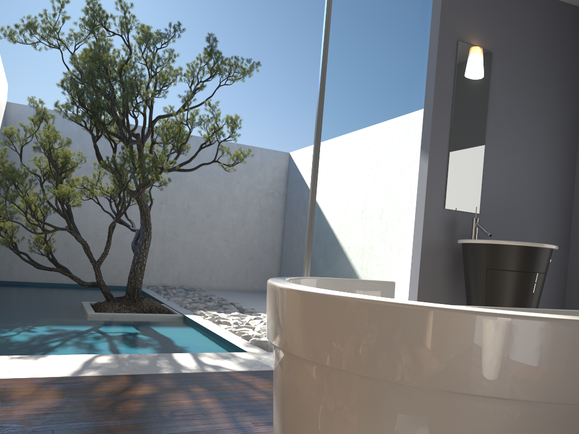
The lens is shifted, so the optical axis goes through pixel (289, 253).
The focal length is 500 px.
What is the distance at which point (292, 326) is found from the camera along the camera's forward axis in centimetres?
99

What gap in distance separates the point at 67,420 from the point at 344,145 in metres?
2.42

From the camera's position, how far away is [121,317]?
5338 millimetres

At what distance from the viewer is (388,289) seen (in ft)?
5.38

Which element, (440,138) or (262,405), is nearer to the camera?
(262,405)

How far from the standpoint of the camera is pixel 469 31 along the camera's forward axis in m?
3.82

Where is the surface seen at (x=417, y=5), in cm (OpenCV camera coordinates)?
(95, -185, 374)

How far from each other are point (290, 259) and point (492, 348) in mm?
8623

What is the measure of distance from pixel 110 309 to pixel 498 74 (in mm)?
4401

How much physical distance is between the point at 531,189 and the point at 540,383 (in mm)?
3848

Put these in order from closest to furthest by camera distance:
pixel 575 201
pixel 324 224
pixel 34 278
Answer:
pixel 324 224 → pixel 575 201 → pixel 34 278

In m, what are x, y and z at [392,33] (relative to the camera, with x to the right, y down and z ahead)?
(0.75, -1.61, 3.65)

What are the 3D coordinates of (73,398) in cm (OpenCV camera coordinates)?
(-104, 70, 240)

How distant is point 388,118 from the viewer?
3660 mm

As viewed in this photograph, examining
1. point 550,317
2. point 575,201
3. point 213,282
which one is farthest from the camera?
point 213,282

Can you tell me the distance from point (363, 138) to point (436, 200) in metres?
0.73

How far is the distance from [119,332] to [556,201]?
4006mm

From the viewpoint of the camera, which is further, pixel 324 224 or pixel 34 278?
pixel 34 278

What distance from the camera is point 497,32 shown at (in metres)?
3.95

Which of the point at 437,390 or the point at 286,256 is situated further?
the point at 286,256

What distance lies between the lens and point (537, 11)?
4141 millimetres

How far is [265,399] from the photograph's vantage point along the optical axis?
2.63m

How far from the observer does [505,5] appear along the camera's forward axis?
3.98 meters
